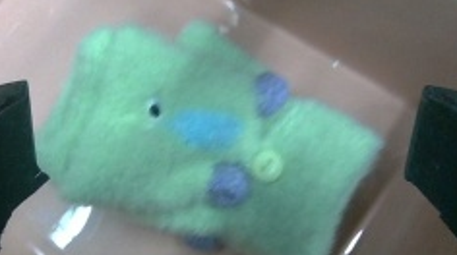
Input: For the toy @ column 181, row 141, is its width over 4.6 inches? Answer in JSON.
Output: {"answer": false}
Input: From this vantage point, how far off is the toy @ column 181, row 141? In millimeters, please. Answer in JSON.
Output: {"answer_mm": 143}
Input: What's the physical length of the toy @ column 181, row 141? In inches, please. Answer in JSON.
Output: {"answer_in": 4.2}
